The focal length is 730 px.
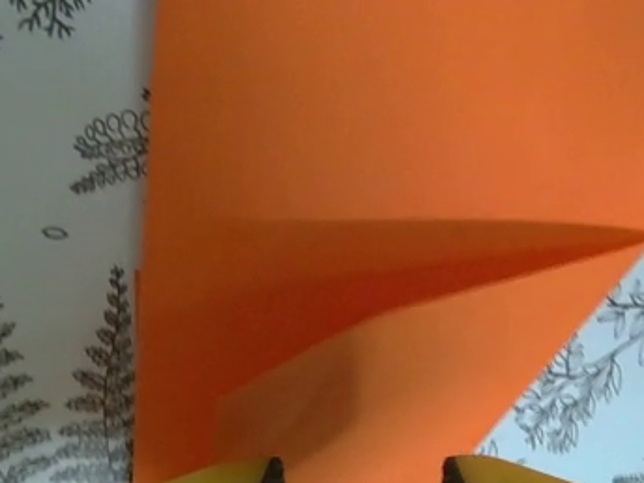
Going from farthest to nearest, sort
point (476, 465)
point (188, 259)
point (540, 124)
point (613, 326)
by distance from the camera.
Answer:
point (613, 326)
point (540, 124)
point (188, 259)
point (476, 465)

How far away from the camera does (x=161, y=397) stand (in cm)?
11.3

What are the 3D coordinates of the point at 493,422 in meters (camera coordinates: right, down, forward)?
(0.034, 0.036, 0.144)

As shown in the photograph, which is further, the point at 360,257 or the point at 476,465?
the point at 360,257

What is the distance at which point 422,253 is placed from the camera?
5.01 inches

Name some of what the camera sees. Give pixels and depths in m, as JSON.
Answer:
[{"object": "paper", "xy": [420, 51], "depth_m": 0.120}]

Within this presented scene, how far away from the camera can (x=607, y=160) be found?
14.3cm

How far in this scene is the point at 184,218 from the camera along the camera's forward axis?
0.109 m

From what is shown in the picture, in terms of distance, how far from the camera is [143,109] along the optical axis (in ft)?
0.345

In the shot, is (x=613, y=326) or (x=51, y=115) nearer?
(x=51, y=115)

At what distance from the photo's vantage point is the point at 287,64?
0.363 feet

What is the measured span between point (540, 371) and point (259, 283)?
2.59 inches

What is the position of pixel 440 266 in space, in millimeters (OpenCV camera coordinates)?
(21, 4, 130)

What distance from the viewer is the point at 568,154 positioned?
0.138 meters

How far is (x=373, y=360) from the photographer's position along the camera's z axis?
127 millimetres

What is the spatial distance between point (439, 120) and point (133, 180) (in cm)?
5.2

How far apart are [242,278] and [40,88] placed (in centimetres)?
4.0

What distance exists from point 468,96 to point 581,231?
39 mm
